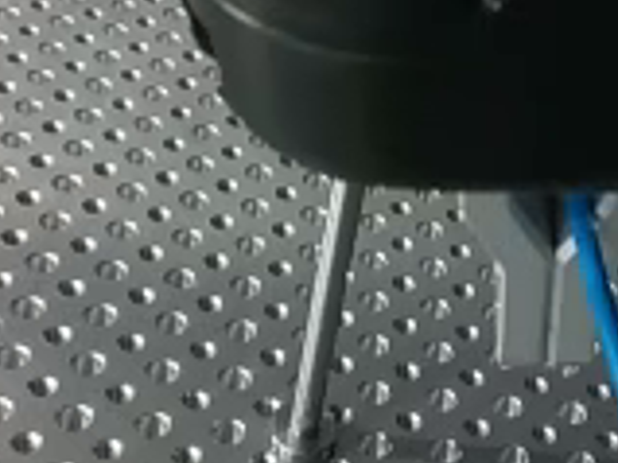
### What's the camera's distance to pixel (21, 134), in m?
Its depth is about 0.42 metres.

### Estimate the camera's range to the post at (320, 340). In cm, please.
30 centimetres or so.

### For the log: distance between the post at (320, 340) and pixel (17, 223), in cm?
Looks like 13 centimetres.

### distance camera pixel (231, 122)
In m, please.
Close to 0.44 metres.

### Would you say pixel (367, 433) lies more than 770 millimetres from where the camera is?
Nope

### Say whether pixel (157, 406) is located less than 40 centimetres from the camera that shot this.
Yep

